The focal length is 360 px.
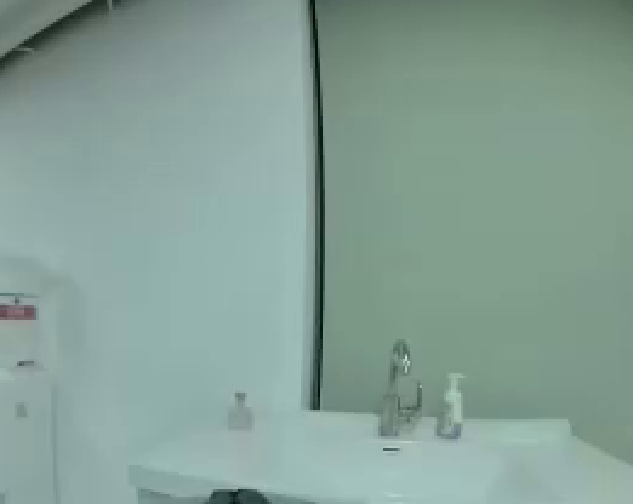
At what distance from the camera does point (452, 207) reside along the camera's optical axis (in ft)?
4.055

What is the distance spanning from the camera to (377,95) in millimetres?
1376

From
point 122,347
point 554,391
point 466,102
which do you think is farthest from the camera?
point 466,102

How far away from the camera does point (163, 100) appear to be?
4.558 feet

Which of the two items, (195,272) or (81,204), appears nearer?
(195,272)

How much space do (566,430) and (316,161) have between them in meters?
1.142

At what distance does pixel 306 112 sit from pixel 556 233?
91.3cm

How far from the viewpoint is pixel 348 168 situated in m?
1.330

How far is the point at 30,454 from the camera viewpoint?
1.020m

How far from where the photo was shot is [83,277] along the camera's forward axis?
4.219ft

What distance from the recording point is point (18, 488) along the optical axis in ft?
3.057

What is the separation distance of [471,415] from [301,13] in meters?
1.548

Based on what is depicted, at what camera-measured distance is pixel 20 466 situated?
96.5 cm

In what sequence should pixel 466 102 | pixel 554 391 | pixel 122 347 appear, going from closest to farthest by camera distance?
1. pixel 554 391
2. pixel 122 347
3. pixel 466 102

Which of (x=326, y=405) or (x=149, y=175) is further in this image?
(x=149, y=175)

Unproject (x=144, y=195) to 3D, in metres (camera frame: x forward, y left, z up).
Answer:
(1.302, 0.646, 0.235)

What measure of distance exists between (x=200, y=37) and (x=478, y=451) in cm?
176.3

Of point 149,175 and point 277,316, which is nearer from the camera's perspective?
point 277,316

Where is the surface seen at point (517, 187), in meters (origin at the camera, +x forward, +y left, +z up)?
(1.213, -0.674, 0.223)

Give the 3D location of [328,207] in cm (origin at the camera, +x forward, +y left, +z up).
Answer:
(131.0, -4.4, 15.7)

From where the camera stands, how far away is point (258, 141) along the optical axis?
4.101 feet

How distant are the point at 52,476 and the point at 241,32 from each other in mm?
2026

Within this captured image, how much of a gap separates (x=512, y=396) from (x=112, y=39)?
2.265 metres
